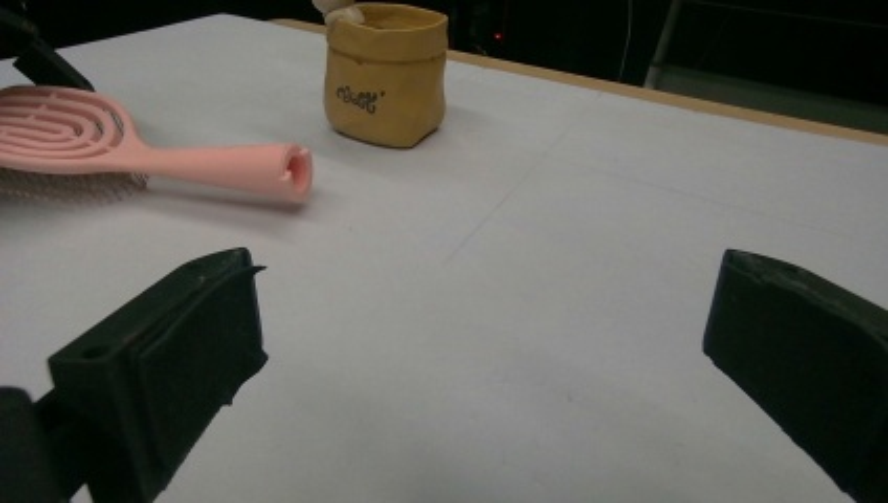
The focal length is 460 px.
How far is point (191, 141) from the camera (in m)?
0.310
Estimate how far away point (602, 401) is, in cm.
16.2
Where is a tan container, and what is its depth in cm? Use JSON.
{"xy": [386, 53], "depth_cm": 27.1}
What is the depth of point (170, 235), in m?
0.227
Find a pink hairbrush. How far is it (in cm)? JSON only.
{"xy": [70, 135], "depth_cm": 24.4}
